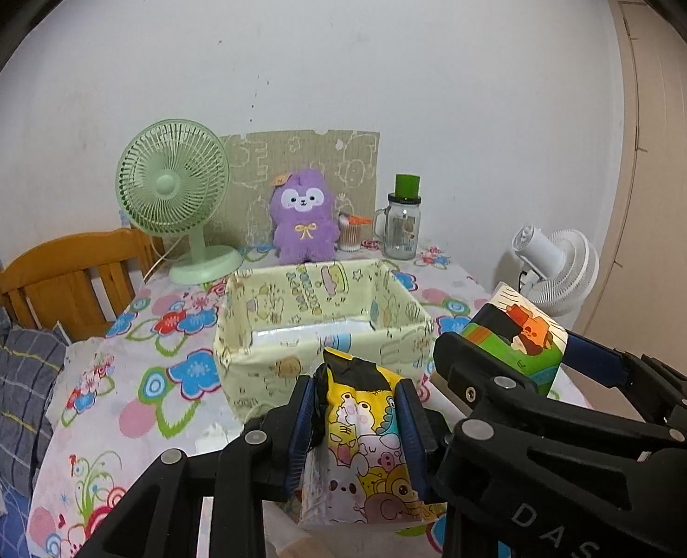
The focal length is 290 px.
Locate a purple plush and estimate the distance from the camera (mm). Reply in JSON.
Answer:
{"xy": [303, 218], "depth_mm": 577}

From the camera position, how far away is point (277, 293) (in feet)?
1.176

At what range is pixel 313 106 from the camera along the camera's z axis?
1.899 feet

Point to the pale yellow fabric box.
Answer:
(321, 343)

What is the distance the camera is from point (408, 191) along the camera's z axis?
56.8 centimetres

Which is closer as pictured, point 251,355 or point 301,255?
point 251,355

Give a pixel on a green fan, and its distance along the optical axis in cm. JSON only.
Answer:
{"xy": [173, 190], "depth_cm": 39.7}

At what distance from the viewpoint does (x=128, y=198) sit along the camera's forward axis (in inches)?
15.22

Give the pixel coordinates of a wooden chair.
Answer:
[66, 274]

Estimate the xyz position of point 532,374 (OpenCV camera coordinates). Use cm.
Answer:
(8.8, 4.2, 10.6)

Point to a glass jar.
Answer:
(403, 223)

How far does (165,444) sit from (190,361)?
0.127 metres

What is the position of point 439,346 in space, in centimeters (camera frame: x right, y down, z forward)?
(3.9, 2.7, 11.0)

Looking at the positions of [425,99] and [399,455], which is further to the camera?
[425,99]

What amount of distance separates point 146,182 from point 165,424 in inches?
14.74

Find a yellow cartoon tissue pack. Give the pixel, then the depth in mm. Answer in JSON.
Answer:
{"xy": [368, 445], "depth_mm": 82}

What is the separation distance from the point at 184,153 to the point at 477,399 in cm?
49.4

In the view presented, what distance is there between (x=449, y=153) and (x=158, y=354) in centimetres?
77.5

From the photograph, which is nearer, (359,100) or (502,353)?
(502,353)

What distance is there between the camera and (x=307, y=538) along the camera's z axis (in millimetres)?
151

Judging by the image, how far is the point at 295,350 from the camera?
21.9 centimetres

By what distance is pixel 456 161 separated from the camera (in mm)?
688

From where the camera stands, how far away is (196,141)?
0.385 meters
